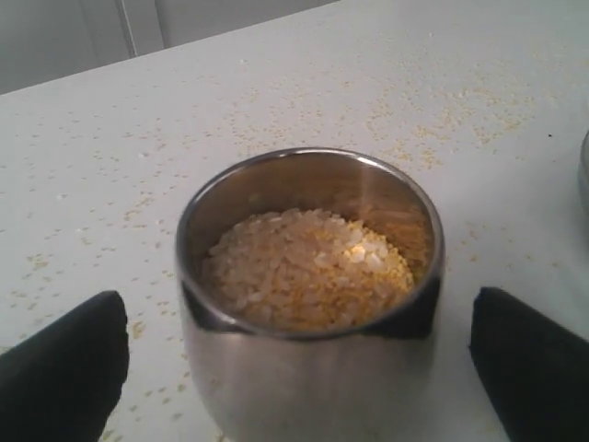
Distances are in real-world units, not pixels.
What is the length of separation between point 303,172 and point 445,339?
87 millimetres

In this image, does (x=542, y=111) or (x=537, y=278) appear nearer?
(x=537, y=278)

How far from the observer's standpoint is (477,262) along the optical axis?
0.661ft

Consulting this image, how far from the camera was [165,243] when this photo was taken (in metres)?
0.217

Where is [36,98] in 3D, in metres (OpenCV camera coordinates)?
(-0.192, -0.077, 0.342)

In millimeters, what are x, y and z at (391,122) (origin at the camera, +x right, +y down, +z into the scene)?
(64, -50, 295)

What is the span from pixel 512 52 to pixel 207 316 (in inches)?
14.16

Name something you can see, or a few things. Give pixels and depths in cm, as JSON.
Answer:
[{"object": "cup", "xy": [314, 378], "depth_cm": 9.9}]

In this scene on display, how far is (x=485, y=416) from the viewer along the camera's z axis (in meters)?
0.151

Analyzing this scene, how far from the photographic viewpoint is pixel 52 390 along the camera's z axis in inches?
3.40

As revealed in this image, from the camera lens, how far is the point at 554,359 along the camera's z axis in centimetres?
8.6

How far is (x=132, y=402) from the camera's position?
158 millimetres

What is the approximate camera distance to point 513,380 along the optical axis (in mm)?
100

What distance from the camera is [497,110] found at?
0.301m

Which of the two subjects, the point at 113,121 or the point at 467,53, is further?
the point at 467,53

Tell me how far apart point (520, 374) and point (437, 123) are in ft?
0.712

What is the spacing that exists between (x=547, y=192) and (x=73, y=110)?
305 millimetres

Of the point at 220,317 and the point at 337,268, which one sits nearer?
the point at 220,317
